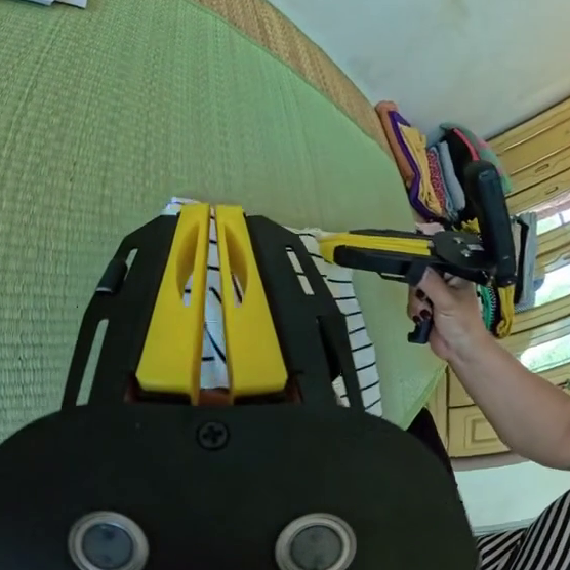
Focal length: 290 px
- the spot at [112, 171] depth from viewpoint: 0.196 meters
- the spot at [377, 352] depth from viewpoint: 0.524 meters
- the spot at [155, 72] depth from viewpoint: 0.242 meters
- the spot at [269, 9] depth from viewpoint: 0.533 meters
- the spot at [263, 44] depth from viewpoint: 0.459 meters
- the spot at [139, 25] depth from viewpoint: 0.228 meters
